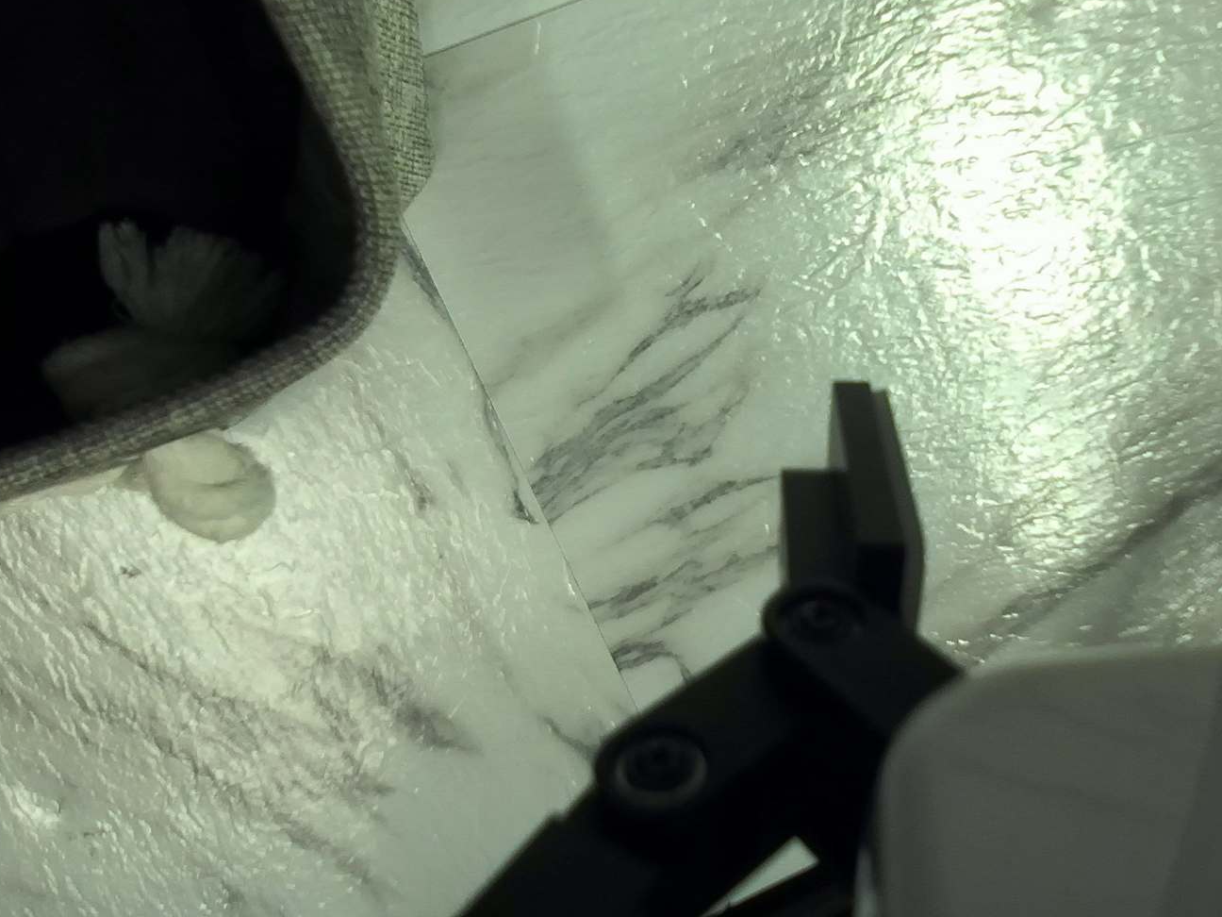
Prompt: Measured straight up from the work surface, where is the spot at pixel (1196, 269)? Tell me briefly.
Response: It's 0.0 cm up.

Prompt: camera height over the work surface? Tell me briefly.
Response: The camera is at 29.1 cm.

